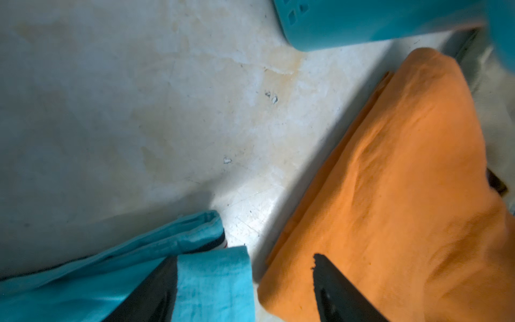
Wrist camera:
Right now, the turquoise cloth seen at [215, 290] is 2.8 cm from the gripper tips.
